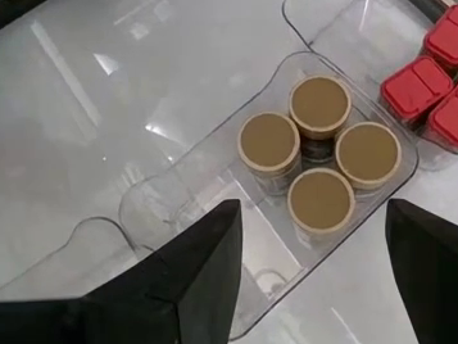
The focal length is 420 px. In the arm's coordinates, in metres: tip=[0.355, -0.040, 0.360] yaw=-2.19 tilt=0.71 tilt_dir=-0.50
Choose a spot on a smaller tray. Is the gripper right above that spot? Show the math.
Smaller tray: at (208, 177)
Where the gripper would land: (323, 273)
Offset right in the picture: about -0.133 m
Offset up in the picture: about 0.109 m
Picture right, in the arm's axes = (cos(yaw), sin(yaw)) = (cos(-2.19), sin(-2.19)) = (-0.580, -0.814)
Picture up, in the arm's axes = (-sin(yaw), cos(yaw)) = (0.814, -0.580)
Move = offset right * picture right + offset up * picture up = -0.133 * (-0.580, -0.814) + 0.109 * (0.814, -0.580) = (0.166, 0.045) m
New position = tip + move = (0.355, -0.040) + (0.166, 0.045) = (0.521, 0.005) m
Length of the move = sqrt(0.166^2 + 0.045^2) = 0.172 m
Lined up (within 0.02 m)? 0.172 >= 0.02, so no
